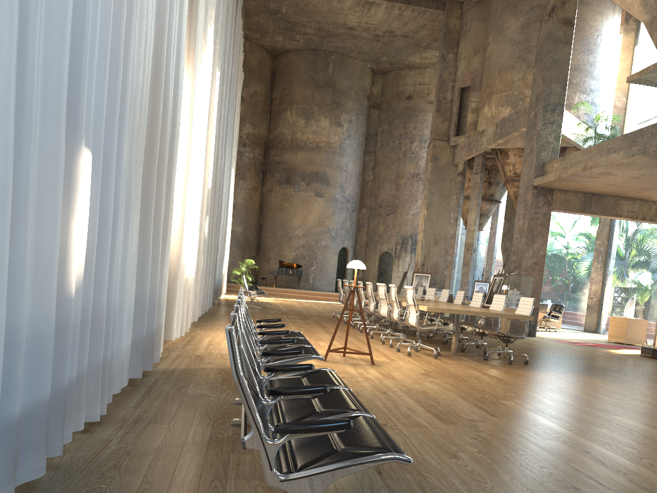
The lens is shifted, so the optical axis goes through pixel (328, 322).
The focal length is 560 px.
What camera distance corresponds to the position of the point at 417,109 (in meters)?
27.5

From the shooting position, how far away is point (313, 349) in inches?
188

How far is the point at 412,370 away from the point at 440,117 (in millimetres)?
16625

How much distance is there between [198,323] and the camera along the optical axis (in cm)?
1011

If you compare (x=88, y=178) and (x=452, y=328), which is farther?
(x=452, y=328)

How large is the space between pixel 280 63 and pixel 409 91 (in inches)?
253

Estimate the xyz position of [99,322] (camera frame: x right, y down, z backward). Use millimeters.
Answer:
(-1287, -1, -3173)

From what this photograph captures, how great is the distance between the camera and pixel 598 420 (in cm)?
503

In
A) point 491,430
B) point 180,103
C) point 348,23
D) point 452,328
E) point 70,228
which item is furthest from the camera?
point 348,23

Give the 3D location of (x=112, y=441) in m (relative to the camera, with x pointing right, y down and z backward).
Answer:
(-1.21, 0.67, -3.17)

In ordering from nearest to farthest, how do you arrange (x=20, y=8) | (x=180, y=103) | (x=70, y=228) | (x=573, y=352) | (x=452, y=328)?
(x=20, y=8) < (x=70, y=228) < (x=180, y=103) < (x=573, y=352) < (x=452, y=328)

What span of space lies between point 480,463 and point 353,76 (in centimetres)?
2674

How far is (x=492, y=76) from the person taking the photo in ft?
60.6

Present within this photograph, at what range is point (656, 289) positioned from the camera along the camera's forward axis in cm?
3558

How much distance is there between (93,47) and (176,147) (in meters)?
2.87

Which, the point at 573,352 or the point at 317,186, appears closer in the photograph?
the point at 573,352

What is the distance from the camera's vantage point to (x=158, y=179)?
473 cm

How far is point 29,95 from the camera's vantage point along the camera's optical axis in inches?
76.8

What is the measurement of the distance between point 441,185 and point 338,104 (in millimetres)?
8538

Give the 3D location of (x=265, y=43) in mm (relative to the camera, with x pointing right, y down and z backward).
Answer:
(-2939, -12988, -26218)

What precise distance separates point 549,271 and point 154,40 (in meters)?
38.2

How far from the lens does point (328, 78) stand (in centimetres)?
2651

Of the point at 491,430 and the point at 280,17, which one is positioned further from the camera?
the point at 280,17
